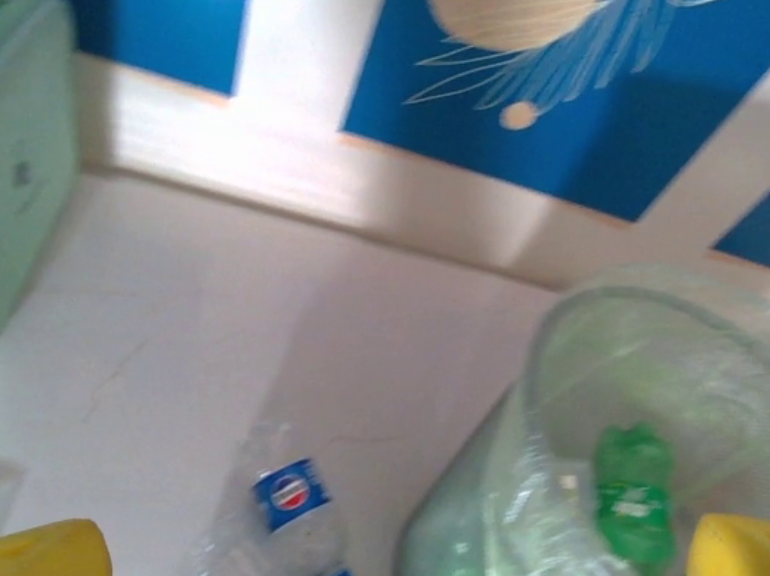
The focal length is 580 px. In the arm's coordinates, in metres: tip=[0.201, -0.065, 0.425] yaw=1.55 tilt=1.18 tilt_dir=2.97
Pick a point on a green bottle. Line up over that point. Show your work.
Green bottle: at (633, 496)
Going straight down, the gripper lands: below the picture
Error right in the picture ≈ 0.271 m
Error up in the picture ≈ 0.149 m
Picture right, in the arm's axes = (cos(yaw), sin(yaw)) = (cos(1.55), sin(1.55)) = (0.021, 1.000)
Picture up, in the arm's axes = (-sin(yaw), cos(yaw)) = (-1.000, 0.021)
Move = error right × picture right + error up × picture up = 0.271 × (0.021, 1.000) + 0.149 × (-1.000, 0.021) = (-0.143, 0.274) m
Target = tip + move = (0.201, -0.065) + (-0.143, 0.274) = (0.058, 0.209) m
Length of the move = √((-0.143)² + 0.274²) = 0.309 m
Already lined up (within 0.02 m)? 0.309 ≥ 0.02, so no
